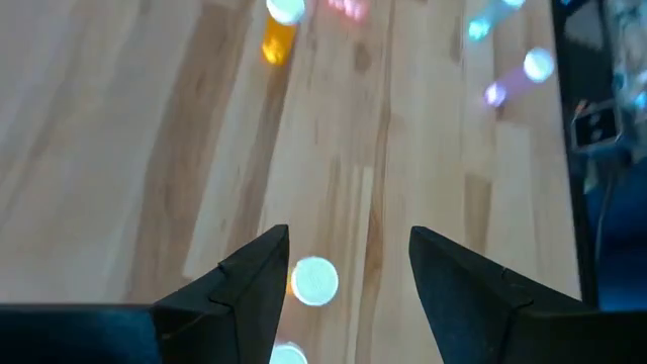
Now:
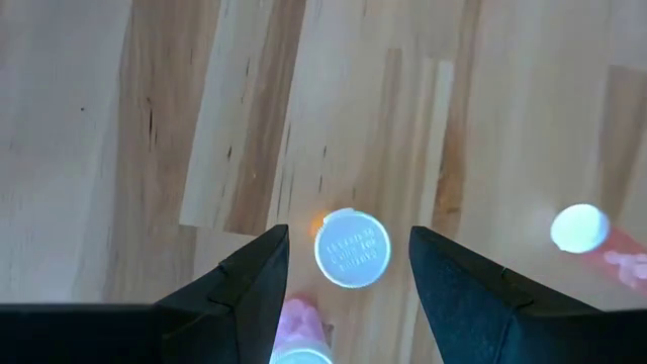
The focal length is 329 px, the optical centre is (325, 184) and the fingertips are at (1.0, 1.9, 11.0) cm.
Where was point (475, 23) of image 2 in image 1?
[385, 139]
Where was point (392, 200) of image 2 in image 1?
[337, 259]
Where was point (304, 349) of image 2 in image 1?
[286, 346]
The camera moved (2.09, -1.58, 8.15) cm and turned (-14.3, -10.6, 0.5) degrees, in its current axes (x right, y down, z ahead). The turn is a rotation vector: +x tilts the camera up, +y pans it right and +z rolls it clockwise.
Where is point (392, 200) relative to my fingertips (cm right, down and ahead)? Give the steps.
Same point in image 1: (337, 259)
Lens distortion: small
With the camera's turn undone = (337, 259) rotated by (14.3, 10.6, -0.5) degrees = (399, 176)
Disparity in y = 176 - 200 = -24 px
Pixels from centre = 176 - 184 = -8 px
Depth = (focal length × move down - pixels from centre × move ahead) / disparity = (329 × (-1.58) - (-8) × 8.15) / (-24) = (-519.82 - (-65.2)) / (-24) = -454.62 / (-24) = 18.9 cm
Right of the camera = (x - centre x) × depth / focal length = (392 - 325) × 18.9 / 329 = 3.8 cm
Down from the camera = (y - centre y) × depth / focal length = (200 - 184) × 18.9 / 329 = 0.9 cm
Offset = (right, down, depth) - fingertips = (3.8, 0.9, 18.9) - (1.0, 1.9, 11.0) = (2.8, -1.0, 7.9) cm
Between the fingers? no
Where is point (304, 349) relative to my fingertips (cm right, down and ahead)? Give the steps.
Same point in image 1: (286, 346)
Lens distortion: small
With the camera's turn undone = (286, 346) rotated by (14.3, 10.6, -0.5) degrees = (349, 253)
Disparity in y = 253 - 349 = -96 px
Pixels from centre = 253 - 184 = 69 px
Depth = (focal length × move down - pixels from centre × move ahead) / disparity = (329 × (-1.58) - 69 × 8.15) / (-96) = (-519.82 - 562.35) / (-96) = -1082.17 / (-96) = 11.3 cm
Right of the camera = (x - centre x) × depth / focal length = (304 - 325) × 11.3 / 329 = -0.7 cm
Down from the camera = (y - centre y) × depth / focal length = (349 - 184) × 11.3 / 329 = 5.7 cm
Offset = (right, down, depth) - fingertips = (-0.7, 5.7, 11.3) - (1.0, 1.9, 11.0) = (-1.7, 3.8, 0.3) cm
Between the fingers? no
